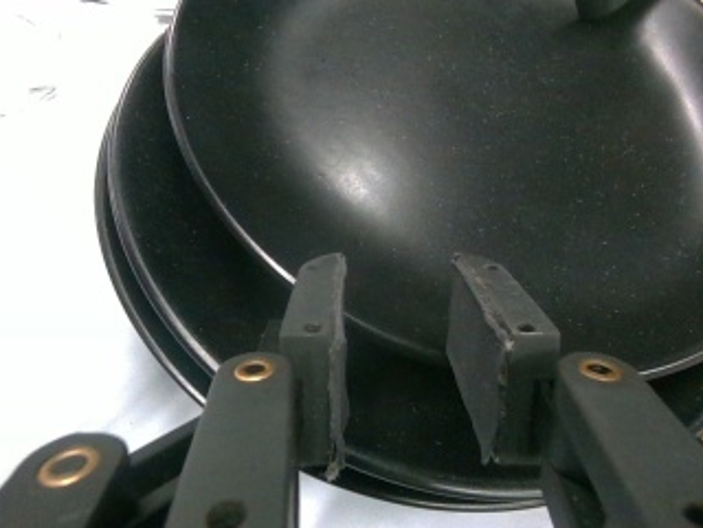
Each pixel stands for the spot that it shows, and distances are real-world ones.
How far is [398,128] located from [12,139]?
138 mm

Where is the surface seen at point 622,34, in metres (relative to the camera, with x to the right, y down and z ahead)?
(0.113, -0.095, 0.196)

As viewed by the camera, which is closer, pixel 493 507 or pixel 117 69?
pixel 493 507

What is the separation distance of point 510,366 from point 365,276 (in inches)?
2.24

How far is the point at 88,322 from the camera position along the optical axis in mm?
142

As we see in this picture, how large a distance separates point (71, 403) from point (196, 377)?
0.198 ft

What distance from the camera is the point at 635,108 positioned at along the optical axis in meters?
0.19

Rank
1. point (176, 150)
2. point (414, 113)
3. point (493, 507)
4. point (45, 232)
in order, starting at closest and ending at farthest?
point (493, 507), point (176, 150), point (45, 232), point (414, 113)

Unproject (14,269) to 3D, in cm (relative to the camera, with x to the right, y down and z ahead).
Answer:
(-10.4, 0.2, 14.6)

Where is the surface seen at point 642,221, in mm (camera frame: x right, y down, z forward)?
(103, -15, 167)

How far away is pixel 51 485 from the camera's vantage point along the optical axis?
0.05 m

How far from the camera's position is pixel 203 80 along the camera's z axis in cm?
14.6

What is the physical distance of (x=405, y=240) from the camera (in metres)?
0.14

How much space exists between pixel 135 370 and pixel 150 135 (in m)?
0.07

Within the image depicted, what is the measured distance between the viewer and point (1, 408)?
0.414 feet

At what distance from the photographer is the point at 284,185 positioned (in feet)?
0.45

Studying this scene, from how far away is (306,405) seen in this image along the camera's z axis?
0.07 meters

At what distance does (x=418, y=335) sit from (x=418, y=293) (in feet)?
0.06

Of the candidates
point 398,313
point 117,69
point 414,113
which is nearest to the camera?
point 398,313

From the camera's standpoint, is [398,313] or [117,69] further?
[117,69]

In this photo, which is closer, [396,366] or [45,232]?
[396,366]

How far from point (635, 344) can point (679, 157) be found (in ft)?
0.32

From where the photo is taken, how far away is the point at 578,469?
6.4 cm
